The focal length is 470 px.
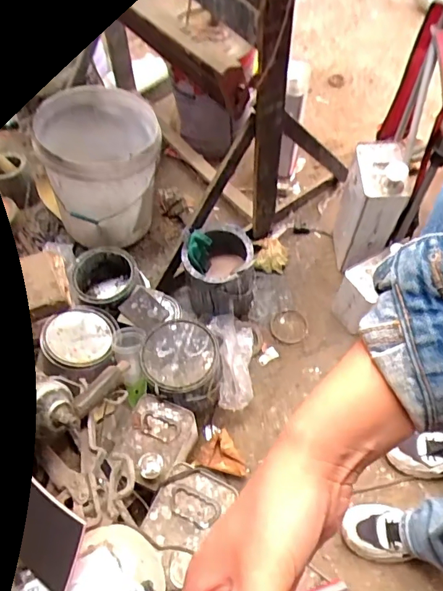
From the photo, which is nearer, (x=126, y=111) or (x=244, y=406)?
(x=244, y=406)

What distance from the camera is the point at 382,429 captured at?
10.17 inches

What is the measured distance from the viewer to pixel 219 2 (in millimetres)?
1025

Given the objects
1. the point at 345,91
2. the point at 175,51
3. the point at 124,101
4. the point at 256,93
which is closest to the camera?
the point at 256,93

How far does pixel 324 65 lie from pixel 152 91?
0.763 meters

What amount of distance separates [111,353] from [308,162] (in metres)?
0.890

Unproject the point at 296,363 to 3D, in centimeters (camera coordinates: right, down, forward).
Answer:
(18.9, 17.1, 119.6)

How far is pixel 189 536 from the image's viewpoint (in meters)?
0.738

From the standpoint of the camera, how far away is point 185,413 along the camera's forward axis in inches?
38.09

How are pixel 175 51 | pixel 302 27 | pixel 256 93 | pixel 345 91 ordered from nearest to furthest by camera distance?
pixel 256 93
pixel 175 51
pixel 345 91
pixel 302 27

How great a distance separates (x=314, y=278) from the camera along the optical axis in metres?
1.313

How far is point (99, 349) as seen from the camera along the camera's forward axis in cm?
101.6

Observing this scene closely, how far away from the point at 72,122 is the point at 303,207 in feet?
2.322

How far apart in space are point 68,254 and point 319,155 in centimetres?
73.6

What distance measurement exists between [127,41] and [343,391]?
1900mm

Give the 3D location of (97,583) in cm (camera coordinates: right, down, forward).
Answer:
(-12.1, 28.1, 46.2)

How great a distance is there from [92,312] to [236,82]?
0.601 meters

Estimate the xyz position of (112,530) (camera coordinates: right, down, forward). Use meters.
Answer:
(-0.119, 0.255, 0.515)

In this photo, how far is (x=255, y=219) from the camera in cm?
130.6

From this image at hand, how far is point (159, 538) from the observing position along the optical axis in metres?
0.737

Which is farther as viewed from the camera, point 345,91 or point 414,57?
point 345,91

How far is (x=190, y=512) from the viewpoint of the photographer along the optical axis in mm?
757
